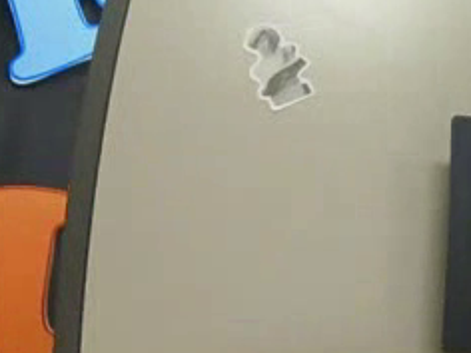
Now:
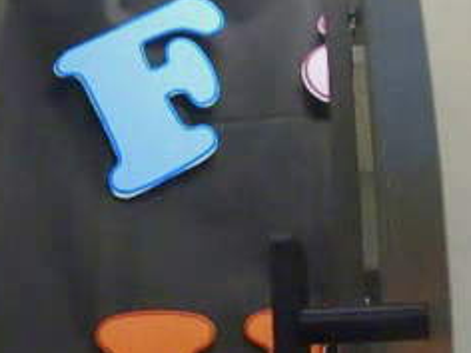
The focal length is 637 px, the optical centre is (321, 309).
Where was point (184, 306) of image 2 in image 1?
[53, 183]
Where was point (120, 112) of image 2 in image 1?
[32, 10]
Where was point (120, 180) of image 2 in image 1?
[20, 69]
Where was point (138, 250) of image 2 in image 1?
[23, 131]
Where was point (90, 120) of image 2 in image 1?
[4, 15]
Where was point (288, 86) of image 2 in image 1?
out of view
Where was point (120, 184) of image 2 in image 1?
[19, 72]
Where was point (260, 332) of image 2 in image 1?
hidden
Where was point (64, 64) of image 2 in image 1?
out of view
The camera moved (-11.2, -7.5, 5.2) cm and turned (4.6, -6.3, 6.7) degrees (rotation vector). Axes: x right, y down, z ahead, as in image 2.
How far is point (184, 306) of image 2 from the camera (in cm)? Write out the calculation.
In image 1: (53, 183)
Lens distortion: too large to triangulate
Estimated depth ≈ 73.0 cm
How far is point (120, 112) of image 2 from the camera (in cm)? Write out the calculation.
In image 1: (32, 10)
Lens distortion: too large to triangulate
Estimated depth ≈ 76.6 cm
